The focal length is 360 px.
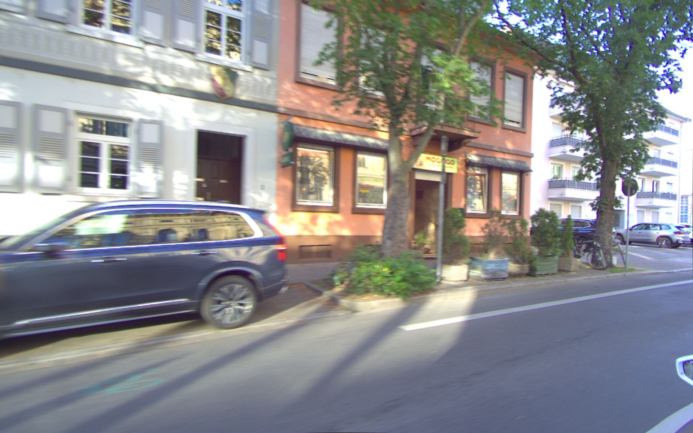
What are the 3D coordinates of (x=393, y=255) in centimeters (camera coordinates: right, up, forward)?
(95, -74, 758)

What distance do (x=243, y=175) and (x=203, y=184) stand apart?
6.74 ft

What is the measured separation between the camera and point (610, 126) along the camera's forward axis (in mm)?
10049

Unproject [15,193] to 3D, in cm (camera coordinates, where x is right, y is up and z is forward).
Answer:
(-681, 49, 725)

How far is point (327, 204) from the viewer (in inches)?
428

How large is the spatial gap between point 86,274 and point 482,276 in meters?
7.88

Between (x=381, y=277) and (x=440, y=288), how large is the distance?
1588mm

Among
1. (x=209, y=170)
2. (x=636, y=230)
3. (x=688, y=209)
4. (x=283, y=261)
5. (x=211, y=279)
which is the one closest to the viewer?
(x=211, y=279)

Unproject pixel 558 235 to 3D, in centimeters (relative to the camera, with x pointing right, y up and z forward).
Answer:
(646, -47, 1098)

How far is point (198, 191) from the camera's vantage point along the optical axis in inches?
429

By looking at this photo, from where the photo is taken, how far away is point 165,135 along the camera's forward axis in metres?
8.58

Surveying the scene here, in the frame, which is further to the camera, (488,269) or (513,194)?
(513,194)

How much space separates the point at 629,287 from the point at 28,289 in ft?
39.1

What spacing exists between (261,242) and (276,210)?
14.9 ft

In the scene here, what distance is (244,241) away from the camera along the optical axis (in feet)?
17.8

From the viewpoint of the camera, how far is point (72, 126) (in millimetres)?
7766

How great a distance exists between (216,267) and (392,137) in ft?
15.2

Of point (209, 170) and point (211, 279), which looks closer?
point (211, 279)

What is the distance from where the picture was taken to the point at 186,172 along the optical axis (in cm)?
882

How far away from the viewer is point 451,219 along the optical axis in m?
8.36

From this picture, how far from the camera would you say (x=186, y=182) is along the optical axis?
8.81m

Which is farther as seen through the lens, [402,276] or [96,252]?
[402,276]

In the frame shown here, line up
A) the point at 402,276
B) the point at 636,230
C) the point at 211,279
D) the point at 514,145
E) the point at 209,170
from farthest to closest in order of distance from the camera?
1. the point at 636,230
2. the point at 514,145
3. the point at 209,170
4. the point at 402,276
5. the point at 211,279
